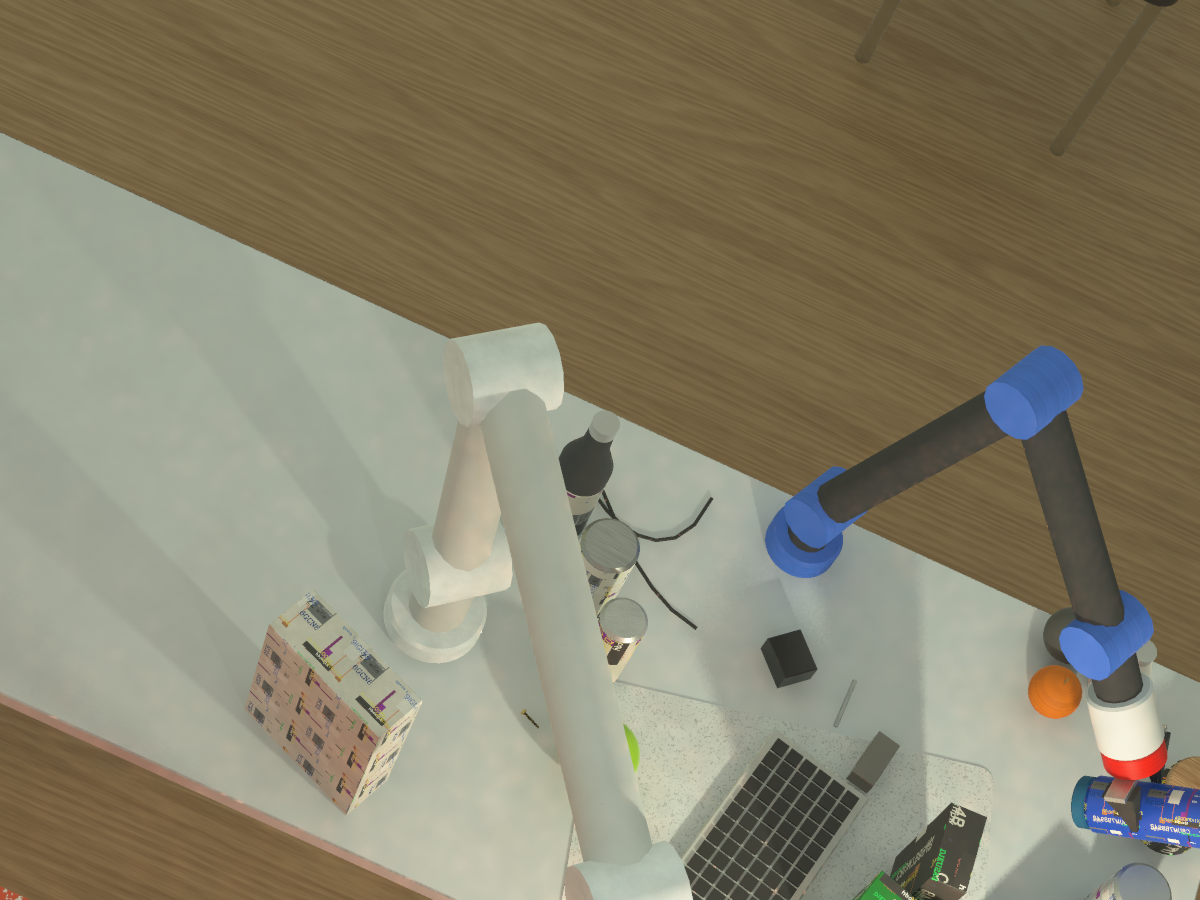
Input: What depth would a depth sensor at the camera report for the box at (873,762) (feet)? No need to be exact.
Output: 9 ft or so.
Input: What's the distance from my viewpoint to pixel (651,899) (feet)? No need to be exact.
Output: It's 7 ft away.
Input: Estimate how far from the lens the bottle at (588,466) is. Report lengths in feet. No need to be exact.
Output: Estimated at 9 ft.
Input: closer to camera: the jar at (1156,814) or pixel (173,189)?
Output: Looks like the jar at (1156,814).
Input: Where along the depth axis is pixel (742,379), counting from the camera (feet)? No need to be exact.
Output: Its depth is about 13 ft.
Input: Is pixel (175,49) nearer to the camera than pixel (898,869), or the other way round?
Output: That's pixel (898,869).
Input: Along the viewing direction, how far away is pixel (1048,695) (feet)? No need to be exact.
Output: Somewhere near 9 ft.
